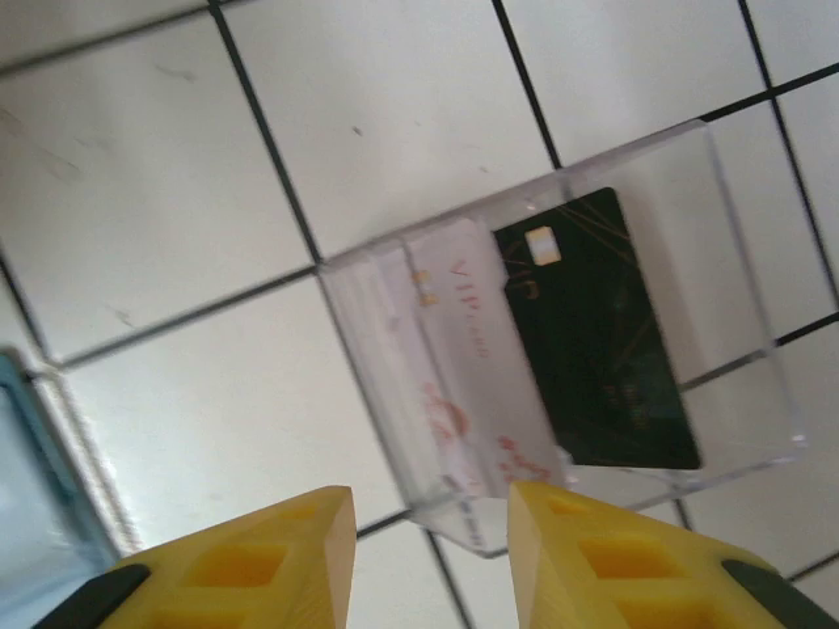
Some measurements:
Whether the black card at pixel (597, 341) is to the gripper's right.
Yes.

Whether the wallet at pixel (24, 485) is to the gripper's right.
No.

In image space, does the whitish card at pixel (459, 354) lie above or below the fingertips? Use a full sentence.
The whitish card at pixel (459, 354) appears above the fingertips in the 2D image.

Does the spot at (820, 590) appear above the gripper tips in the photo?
No.

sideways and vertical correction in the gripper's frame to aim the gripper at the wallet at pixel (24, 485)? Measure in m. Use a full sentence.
The sideways and vertical offset from the gripper's axis to the wallet at pixel (24, 485) is 0.134 metres to the left and 0.054 metres down.

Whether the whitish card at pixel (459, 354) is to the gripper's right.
Yes.

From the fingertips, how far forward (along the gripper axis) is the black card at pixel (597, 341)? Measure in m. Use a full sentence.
The approach-axis offset between the TCP and the black card at pixel (597, 341) is 0.073 metres.

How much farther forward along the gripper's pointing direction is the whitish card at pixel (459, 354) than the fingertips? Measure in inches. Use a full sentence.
Moving straight along its axis, the tool tip reaches the level of the whitish card at pixel (459, 354) after 2.9 inches.

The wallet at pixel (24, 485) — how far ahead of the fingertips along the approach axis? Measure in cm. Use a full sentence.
The approach depth from the fingertips to the wallet at pixel (24, 485) is about 6.0 centimetres.

